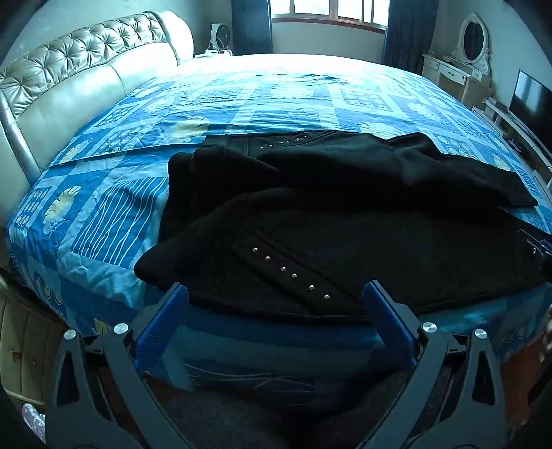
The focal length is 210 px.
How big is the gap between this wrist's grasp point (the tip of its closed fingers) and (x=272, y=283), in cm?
5.5

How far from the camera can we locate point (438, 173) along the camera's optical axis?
0.228m

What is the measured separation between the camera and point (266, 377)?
180 millimetres

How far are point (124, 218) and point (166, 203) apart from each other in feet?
0.241

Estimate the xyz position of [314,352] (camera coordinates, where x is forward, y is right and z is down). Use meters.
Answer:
(0.159, 0.034, 0.112)

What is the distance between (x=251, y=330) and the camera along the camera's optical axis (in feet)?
0.544

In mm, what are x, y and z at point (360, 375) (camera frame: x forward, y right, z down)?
(166, 87, 158)

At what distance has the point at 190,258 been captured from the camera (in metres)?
0.179

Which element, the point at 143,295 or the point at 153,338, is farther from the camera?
the point at 143,295

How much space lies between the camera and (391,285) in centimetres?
17.4

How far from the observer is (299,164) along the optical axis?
0.250m

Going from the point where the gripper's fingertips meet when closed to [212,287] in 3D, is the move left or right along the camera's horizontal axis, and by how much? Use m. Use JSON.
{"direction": "left", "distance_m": 0.056}

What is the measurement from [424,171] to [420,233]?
90 millimetres

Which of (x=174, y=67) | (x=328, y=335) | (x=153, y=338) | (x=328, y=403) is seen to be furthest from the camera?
(x=174, y=67)

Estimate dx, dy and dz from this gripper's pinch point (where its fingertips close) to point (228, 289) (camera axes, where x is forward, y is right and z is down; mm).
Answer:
(46, -41, 23)

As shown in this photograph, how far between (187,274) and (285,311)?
90 millimetres

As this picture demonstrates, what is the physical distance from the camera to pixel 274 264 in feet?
0.628

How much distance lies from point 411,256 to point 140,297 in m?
0.291

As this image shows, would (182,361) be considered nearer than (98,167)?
Yes

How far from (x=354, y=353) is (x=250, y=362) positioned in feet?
0.315

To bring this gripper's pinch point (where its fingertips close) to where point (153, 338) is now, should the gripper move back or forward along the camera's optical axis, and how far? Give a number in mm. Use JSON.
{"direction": "back", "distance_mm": 61}

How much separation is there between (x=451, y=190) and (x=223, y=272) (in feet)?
1.034

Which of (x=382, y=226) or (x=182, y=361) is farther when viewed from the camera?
(x=382, y=226)

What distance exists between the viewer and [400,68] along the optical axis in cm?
201.0

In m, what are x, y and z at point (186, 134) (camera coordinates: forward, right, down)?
(0.403, -0.192, -0.191)

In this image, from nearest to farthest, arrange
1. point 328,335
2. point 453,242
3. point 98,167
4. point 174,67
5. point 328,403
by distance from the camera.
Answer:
point 328,335 < point 328,403 < point 453,242 < point 98,167 < point 174,67

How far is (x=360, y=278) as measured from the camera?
0.181 metres
